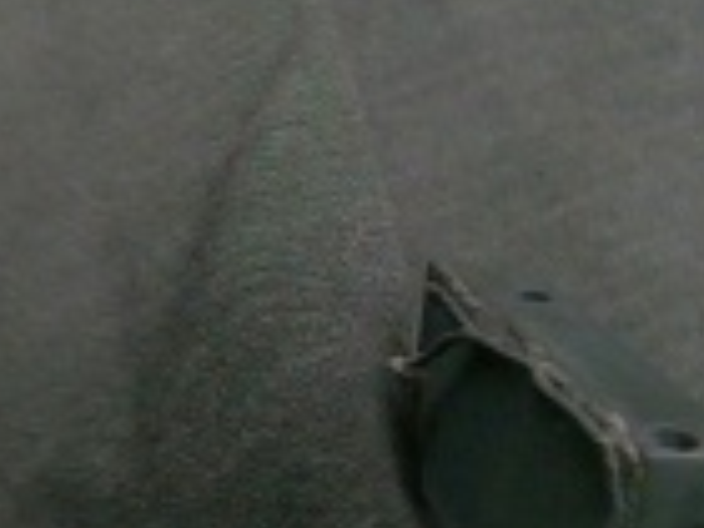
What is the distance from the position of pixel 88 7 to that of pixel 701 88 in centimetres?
9.3

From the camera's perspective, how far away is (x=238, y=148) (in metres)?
0.14

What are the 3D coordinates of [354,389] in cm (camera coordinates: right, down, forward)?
(0.0, 1.2, 11.1)

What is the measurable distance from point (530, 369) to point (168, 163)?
68 millimetres

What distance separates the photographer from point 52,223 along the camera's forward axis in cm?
13.1

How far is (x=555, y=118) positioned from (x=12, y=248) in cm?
8.5

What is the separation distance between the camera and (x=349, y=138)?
151 millimetres

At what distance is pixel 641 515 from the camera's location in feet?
0.26

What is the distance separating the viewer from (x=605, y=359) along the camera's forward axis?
9.1 centimetres

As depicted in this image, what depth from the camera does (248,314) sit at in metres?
0.12

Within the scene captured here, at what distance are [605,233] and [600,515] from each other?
8.6cm

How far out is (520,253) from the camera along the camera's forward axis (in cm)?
15.6

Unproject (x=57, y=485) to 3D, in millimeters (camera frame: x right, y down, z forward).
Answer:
(-28, 21, 102)

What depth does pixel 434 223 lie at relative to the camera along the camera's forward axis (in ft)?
0.50

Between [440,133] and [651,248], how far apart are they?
1.27 inches

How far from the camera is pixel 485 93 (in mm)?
173

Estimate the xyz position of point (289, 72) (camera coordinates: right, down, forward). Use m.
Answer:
(-0.010, -0.027, 0.160)
